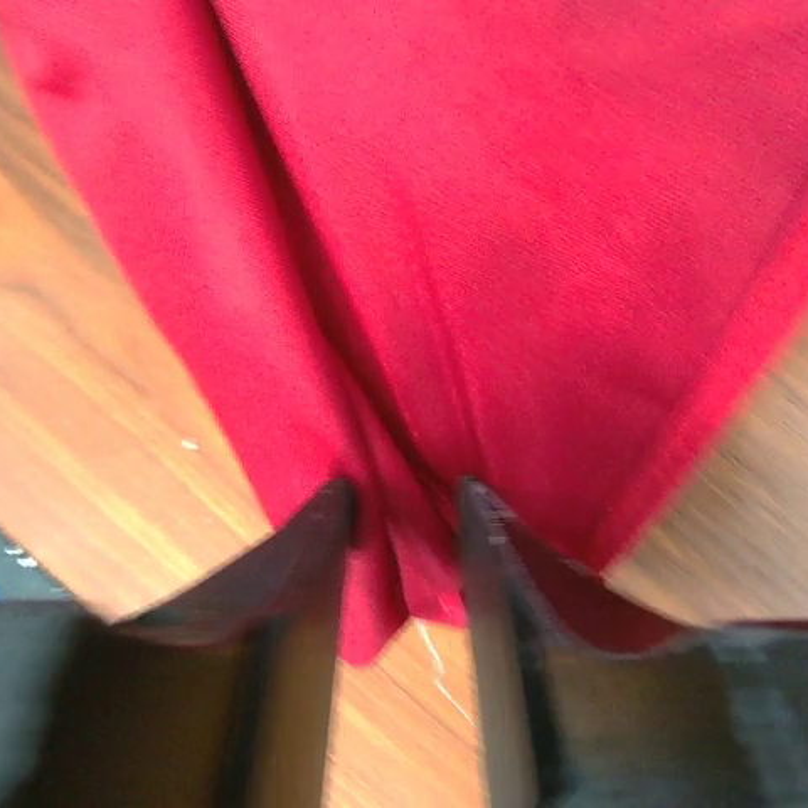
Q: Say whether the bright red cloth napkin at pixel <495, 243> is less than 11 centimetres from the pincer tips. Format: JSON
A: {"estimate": true}
